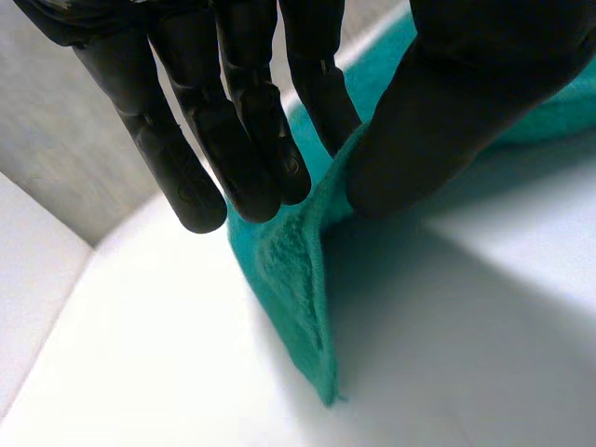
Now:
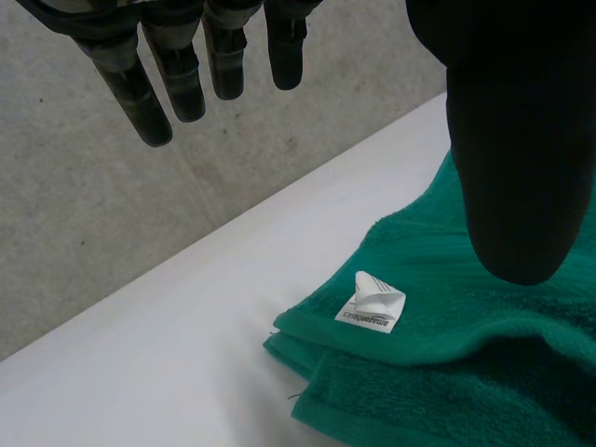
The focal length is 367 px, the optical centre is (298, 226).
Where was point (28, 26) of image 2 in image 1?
out of view
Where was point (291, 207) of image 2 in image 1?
out of view
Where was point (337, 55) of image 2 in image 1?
out of view
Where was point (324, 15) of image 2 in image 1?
out of view
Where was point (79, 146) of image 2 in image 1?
out of view
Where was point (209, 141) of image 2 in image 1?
out of view
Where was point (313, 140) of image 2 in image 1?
out of view
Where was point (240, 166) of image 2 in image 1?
out of view
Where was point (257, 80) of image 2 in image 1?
out of view
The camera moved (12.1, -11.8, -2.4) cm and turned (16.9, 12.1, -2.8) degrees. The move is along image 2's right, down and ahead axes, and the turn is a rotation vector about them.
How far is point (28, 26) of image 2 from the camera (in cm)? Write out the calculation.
In image 1: out of view, so can't triangulate
Depth ≈ 53.2 cm
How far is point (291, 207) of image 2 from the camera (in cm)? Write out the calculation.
In image 1: out of view, so can't triangulate
Depth ≈ 61.0 cm
